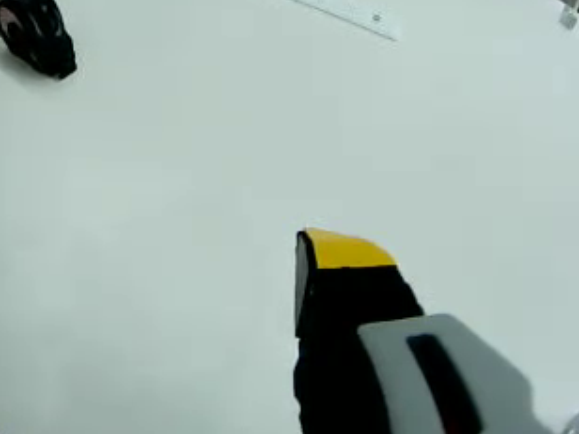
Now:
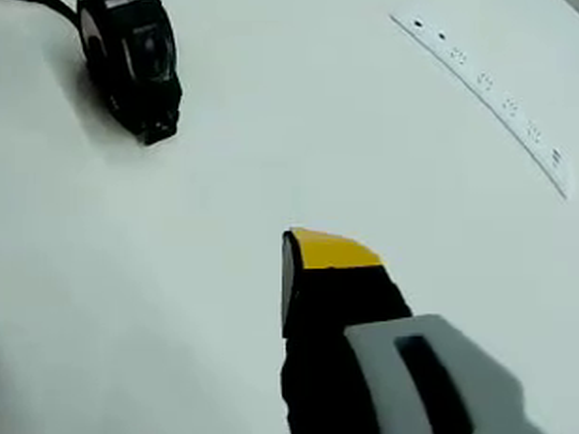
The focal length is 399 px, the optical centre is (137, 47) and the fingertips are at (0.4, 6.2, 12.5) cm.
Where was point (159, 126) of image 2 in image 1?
[64, 65]
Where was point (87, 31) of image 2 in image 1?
[6, 21]
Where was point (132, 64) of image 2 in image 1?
[39, 28]
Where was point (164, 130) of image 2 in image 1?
[69, 67]
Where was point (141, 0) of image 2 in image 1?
out of view
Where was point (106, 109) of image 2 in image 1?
[29, 66]
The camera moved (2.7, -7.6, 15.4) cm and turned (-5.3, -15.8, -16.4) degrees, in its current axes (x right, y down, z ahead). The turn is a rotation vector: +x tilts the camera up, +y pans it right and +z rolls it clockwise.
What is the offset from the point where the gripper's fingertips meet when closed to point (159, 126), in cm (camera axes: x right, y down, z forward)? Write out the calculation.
Match in image 1: (64, 65)
Lens distortion: small
Corrected for the turn = (64, 65) rotated by (5.3, 15.8, 16.4) degrees = (177, 23)
Parallax in y = 23 - 126 = -103 px
Pixels from centre = 23 - 47 = -24 px
Depth = (focal length * move down - pixels from centre * move ahead) / parallax = (399 * (-7.6) - (-24) * 15.4) / (-103) = (-3032.4 - (-369.6)) / (-103) = -2662.8 / (-103) = 25.9 cm
Right of the camera = (x - centre x) * depth / focal length = (159 - 137) * 25.9 / 399 = 1.4 cm
Down from the camera = (y - centre y) * depth / focal length = (126 - 47) * 25.9 / 399 = 5.1 cm
Offset = (right, down, depth) - fingertips = (1.4, 5.1, 25.9) - (0.4, 6.2, 12.5) = (1.0, -1.1, 13.4) cm
Between the fingers? no
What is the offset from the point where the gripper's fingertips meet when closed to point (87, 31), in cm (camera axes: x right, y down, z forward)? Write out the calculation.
Match in image 1: (6, 21)
Lens distortion: small
Corrected for the turn = (6, 21) rotated by (5.3, 15.8, 16.4) degrees = (135, -34)
Parallax in y = -34 - 31 = -65 px
Pixels from centre = -34 - 47 = -81 px
Depth = (focal length * move down - pixels from centre * move ahead) / parallax = (399 * (-7.6) - (-81) * 15.4) / (-65) = (-3032.4 - (-1247.4)) / (-65) = -1785 / (-65) = 27.5 cm
Right of the camera = (x - centre x) * depth / focal length = (87 - 137) * 27.5 / 399 = -3.4 cm
Down from the camera = (y - centre y) * depth / focal length = (31 - 47) * 27.5 / 399 = -1.1 cm
Offset = (right, down, depth) - fingertips = (-3.4, -1.1, 27.5) - (0.4, 6.2, 12.5) = (-3.8, -7.3, 15.0) cm
Between the fingers? no
